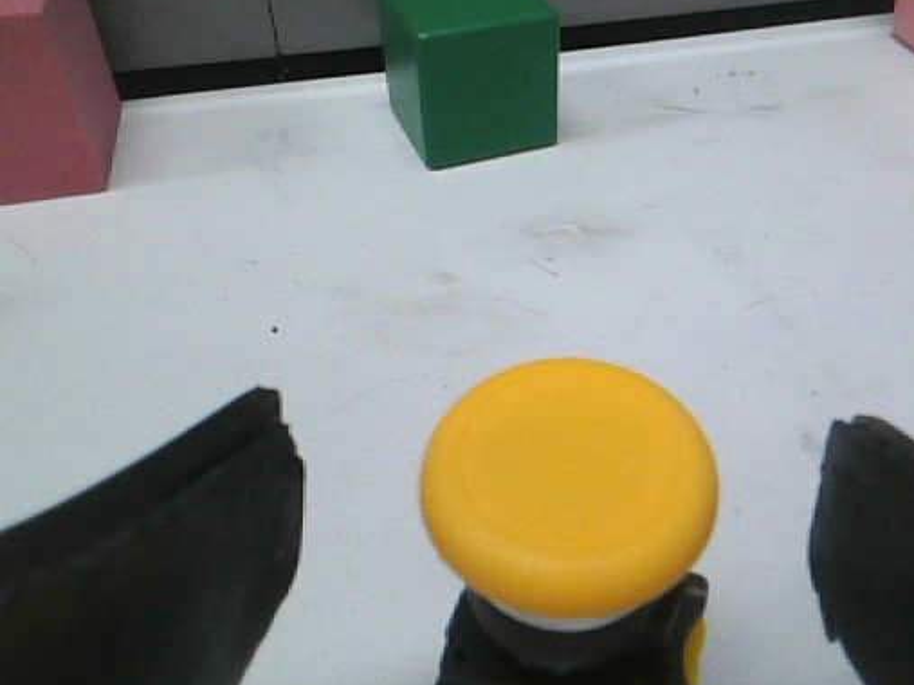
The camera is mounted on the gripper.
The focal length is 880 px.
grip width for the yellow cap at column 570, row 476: 3.6 centimeters
